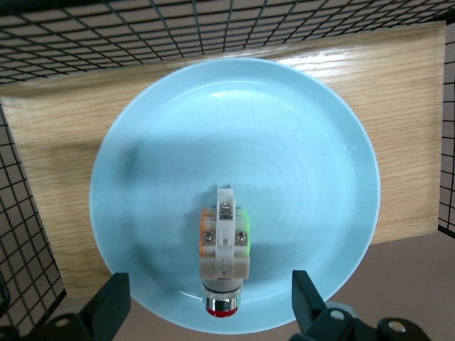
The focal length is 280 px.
- In the photo, does the plate @ (253, 126) sit to the right or to the left of the fingertips?
= right
- In the wrist camera's frame, what's the left/right, up/down and forward/back translation from the light wooden board @ (386, 72) to the plate @ (253, 126)? Answer in centimetres.
= 8.9 left, 3.6 down, 0.2 back
